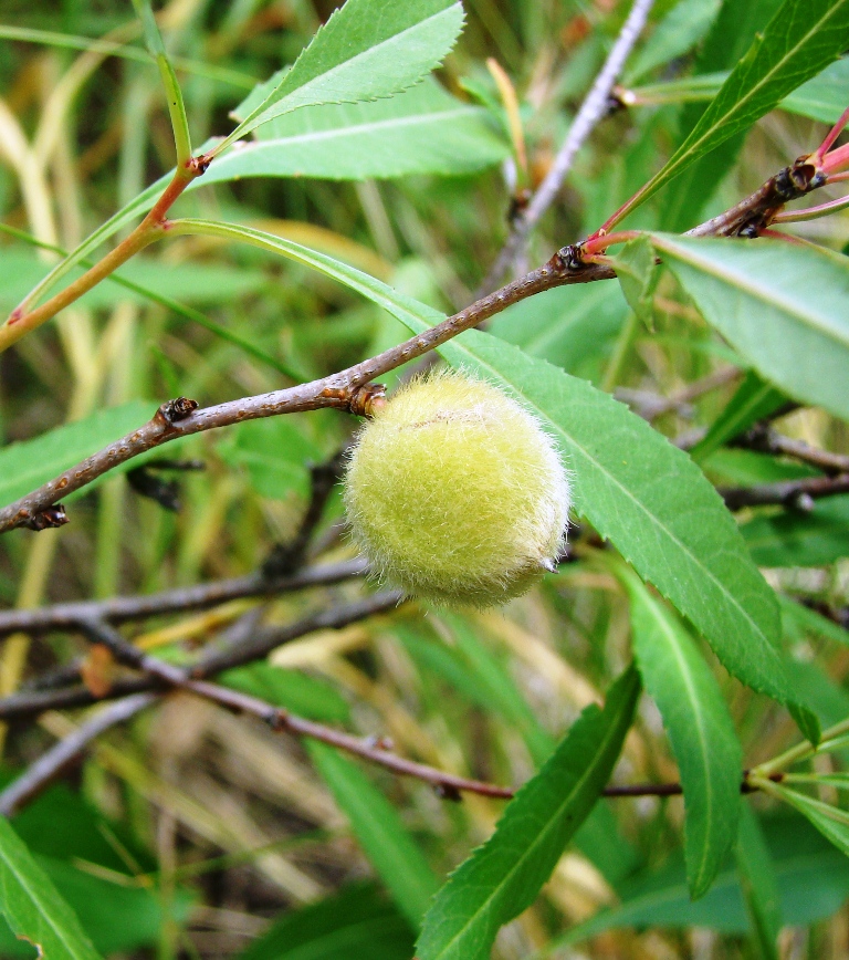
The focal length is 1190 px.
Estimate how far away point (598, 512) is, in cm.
10.5
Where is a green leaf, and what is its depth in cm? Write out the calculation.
Pixel: (609, 481)
Edge pixels: (185, 220), (786, 689)
Size in pixels = √((786 - 185)² + (689 - 220)²) = 762 px
Real size ≈ 7.0 cm
Distance = focal length × real size / size in pixels = 1190 × 7.0 / 762 = 10.9 cm
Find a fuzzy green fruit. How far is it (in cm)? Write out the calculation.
Pixel: (456, 493)
Edge pixels: (394, 396), (520, 593)
Size in pixels = √((520 - 394)² + (593 - 396)²) = 234 px
Real size ≈ 1.9 cm
Distance = focal length × real size / size in pixels = 1190 × 1.9 / 234 = 9.7 cm
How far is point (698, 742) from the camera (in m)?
0.120
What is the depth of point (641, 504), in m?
0.108
